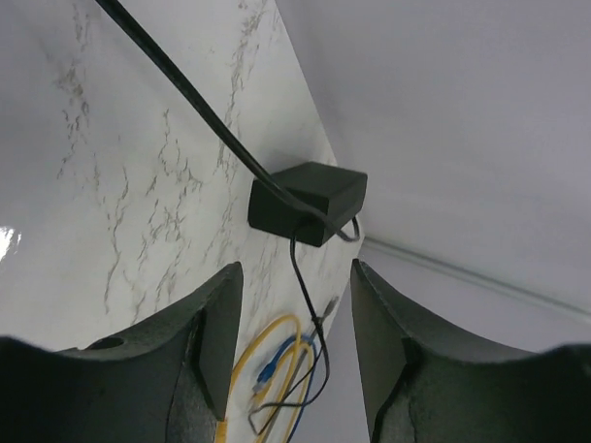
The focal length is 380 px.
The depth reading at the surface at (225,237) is 9.9 inches.
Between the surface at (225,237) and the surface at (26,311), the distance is 5.1 inches.
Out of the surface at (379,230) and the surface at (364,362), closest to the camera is the surface at (364,362).
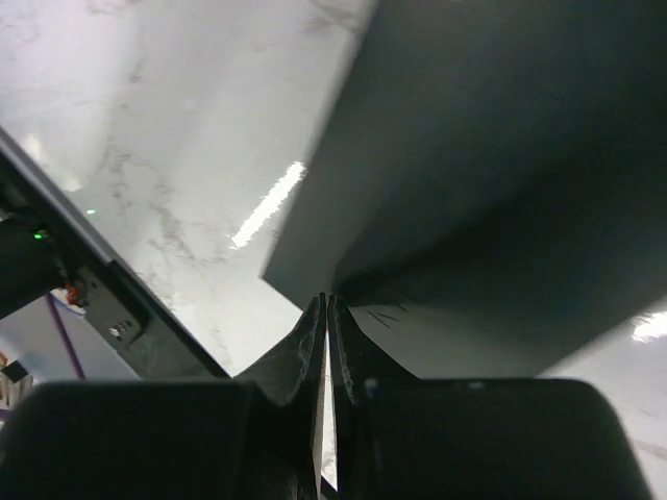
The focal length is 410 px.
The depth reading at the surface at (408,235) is 5.6 inches.
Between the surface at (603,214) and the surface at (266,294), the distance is 6.3 inches.
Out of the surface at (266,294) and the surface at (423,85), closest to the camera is the surface at (423,85).
